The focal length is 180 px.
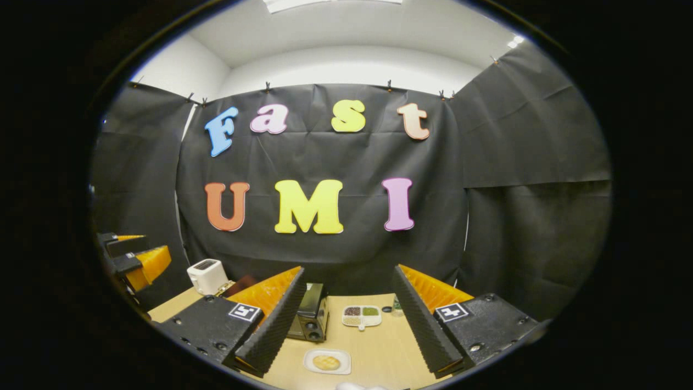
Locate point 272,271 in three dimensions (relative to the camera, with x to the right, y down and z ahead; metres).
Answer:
(-0.405, 0.471, 0.811)

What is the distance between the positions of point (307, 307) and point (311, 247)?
0.440 m

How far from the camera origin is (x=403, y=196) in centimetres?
88.9

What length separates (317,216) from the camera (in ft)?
2.885

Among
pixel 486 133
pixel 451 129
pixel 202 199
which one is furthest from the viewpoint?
pixel 451 129

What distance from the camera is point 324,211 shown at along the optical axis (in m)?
0.879

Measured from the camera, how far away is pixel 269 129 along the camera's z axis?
0.877m

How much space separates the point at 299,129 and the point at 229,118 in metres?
0.497

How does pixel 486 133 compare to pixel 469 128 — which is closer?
pixel 486 133

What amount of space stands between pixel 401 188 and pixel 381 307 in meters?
0.686

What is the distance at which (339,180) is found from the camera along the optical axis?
89.9cm

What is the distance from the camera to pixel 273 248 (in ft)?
2.726

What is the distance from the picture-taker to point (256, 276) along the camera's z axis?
2.570ft

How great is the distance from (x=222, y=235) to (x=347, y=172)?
32.43 inches

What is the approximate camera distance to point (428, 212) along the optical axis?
894 mm

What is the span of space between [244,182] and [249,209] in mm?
166

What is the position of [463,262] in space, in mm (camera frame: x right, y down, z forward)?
(703, 458, 810)

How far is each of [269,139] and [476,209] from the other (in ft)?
4.061

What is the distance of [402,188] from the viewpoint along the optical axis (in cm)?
89.4

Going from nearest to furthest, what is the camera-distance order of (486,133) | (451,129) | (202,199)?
(486,133)
(202,199)
(451,129)

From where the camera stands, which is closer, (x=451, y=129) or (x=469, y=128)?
(x=469, y=128)

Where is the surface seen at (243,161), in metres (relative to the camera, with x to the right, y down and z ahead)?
(-0.578, -0.217, 0.847)
